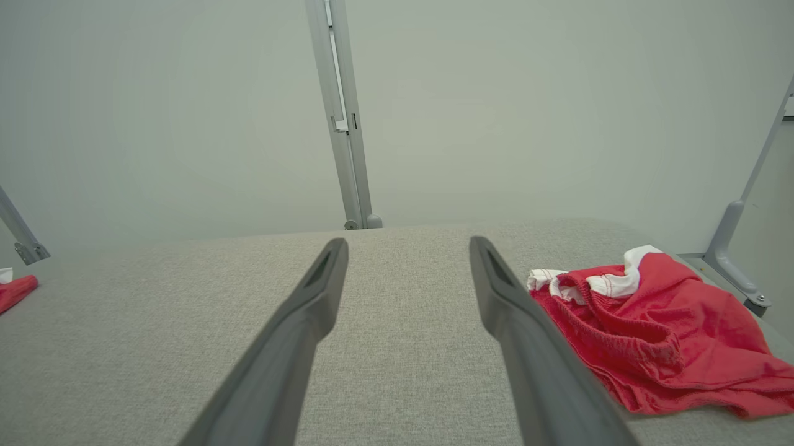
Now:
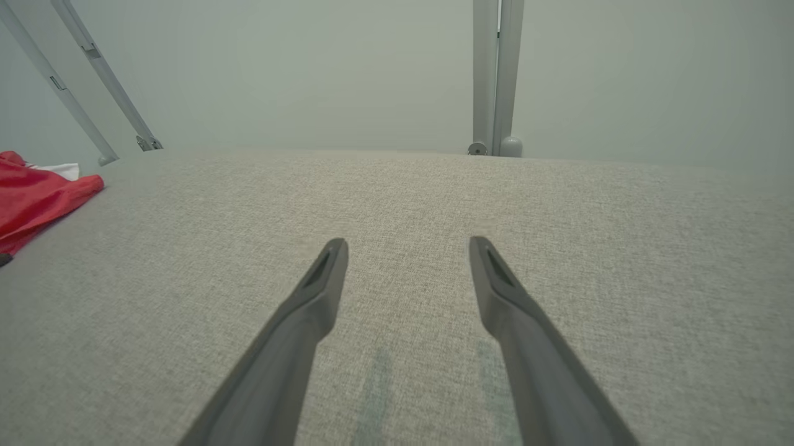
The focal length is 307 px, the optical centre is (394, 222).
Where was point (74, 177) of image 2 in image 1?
[8, 279]
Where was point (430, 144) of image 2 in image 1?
[315, 225]
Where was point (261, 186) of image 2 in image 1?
[190, 265]
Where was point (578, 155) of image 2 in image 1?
[415, 223]
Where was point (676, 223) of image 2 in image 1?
[416, 251]
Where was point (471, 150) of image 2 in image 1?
[347, 226]
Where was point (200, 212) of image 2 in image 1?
[147, 286]
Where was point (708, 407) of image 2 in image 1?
[404, 312]
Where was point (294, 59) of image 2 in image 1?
[198, 169]
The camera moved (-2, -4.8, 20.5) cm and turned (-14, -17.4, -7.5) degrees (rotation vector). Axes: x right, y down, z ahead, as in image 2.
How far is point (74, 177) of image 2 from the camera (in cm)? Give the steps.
Same point in image 1: (8, 279)
Lens distortion: too large to triangulate
Estimated depth: about 36.4 cm
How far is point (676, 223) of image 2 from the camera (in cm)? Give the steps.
Same point in image 1: (416, 251)
Lens distortion: too large to triangulate
Estimated depth: about 18.4 cm
